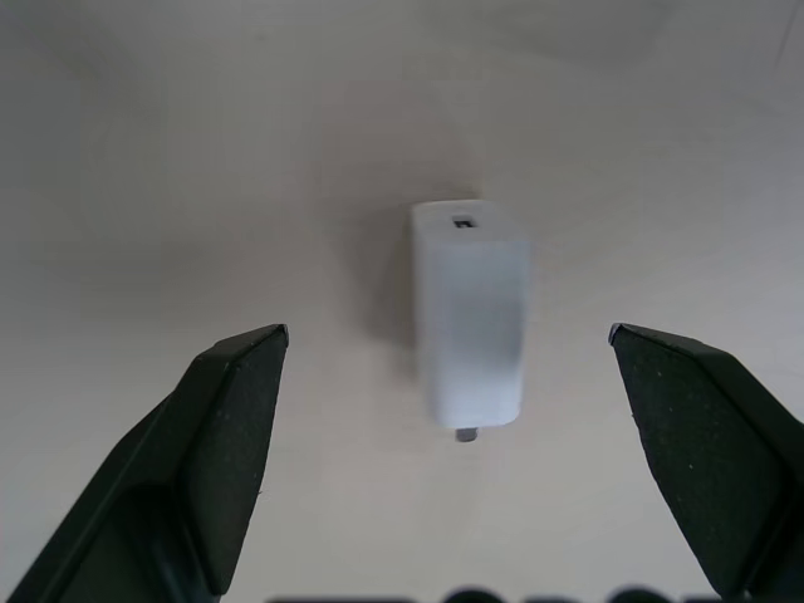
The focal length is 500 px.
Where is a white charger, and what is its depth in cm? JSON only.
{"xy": [470, 248], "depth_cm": 10.1}
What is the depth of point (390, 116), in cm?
11.8
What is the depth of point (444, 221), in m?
0.114
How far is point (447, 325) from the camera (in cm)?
10.7
